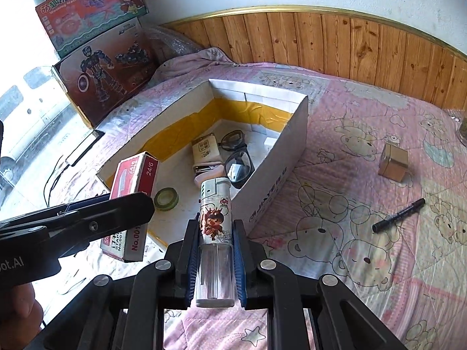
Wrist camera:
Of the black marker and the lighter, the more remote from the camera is the black marker.
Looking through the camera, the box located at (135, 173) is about five inches away.
